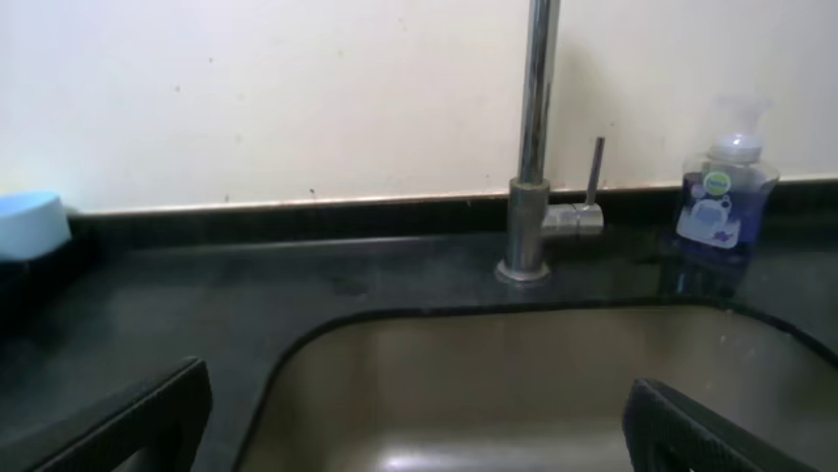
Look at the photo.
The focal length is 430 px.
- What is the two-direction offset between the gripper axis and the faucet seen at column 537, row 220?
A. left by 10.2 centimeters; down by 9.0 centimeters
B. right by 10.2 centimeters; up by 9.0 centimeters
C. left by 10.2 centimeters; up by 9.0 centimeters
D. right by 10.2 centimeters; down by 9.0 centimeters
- D. right by 10.2 centimeters; down by 9.0 centimeters
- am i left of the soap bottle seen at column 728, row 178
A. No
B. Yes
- B. Yes
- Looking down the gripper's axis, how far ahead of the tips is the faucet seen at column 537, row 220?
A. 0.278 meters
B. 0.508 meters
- A. 0.278 meters
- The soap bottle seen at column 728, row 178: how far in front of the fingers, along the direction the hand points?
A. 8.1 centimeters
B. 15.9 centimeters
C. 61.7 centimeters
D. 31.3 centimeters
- D. 31.3 centimeters
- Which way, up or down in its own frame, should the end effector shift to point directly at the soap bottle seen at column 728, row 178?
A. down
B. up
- A. down
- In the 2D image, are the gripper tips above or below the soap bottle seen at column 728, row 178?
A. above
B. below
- B. below
